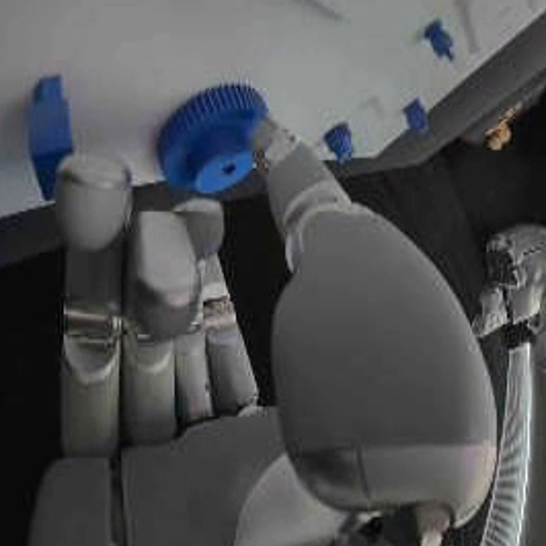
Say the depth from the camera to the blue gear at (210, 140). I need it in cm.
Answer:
Close to 11.4 cm.
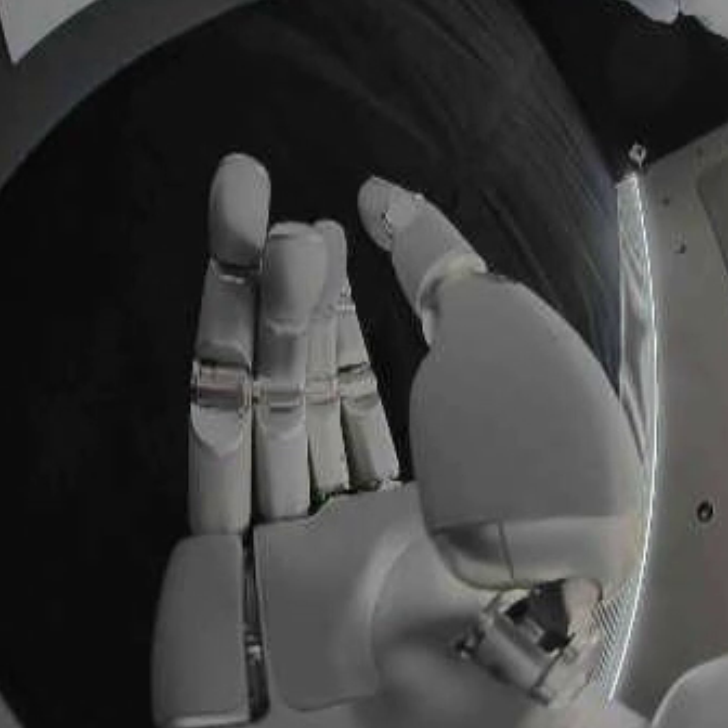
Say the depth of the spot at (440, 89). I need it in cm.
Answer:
Close to 82.9 cm.
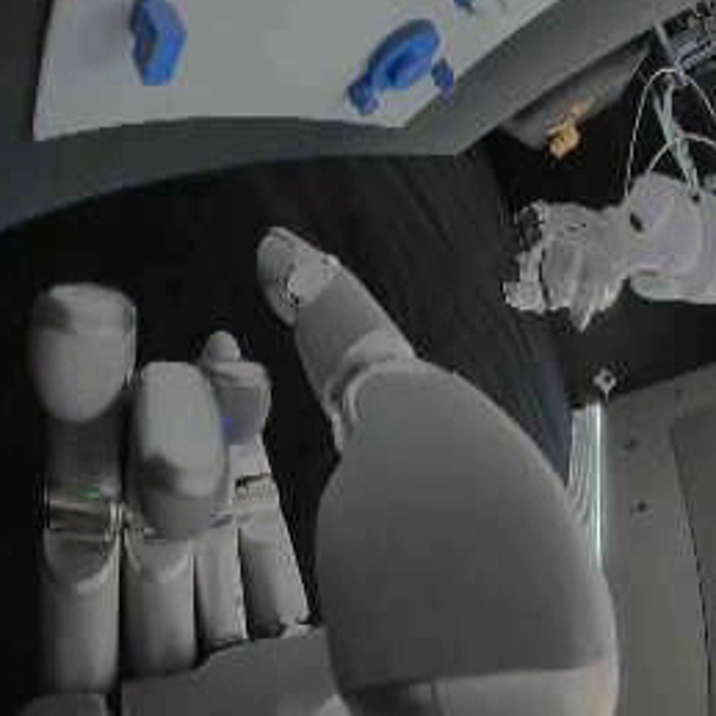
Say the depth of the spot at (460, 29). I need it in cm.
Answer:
Close to 27.3 cm.
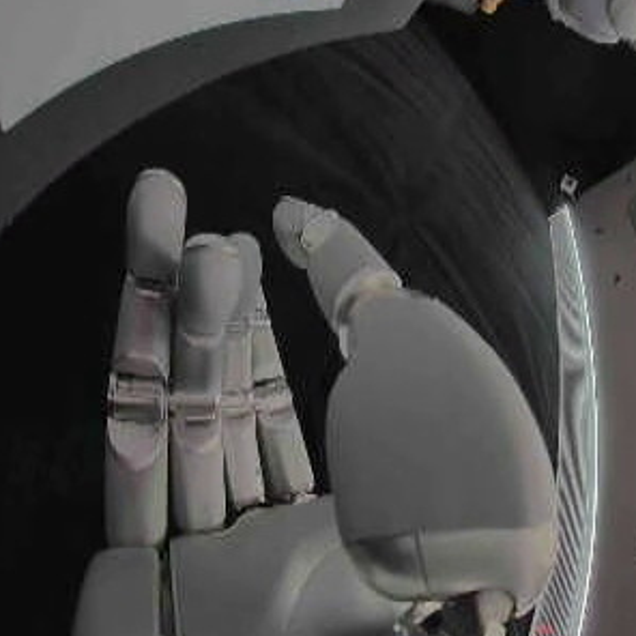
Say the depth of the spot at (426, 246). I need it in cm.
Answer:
Close to 101.8 cm.
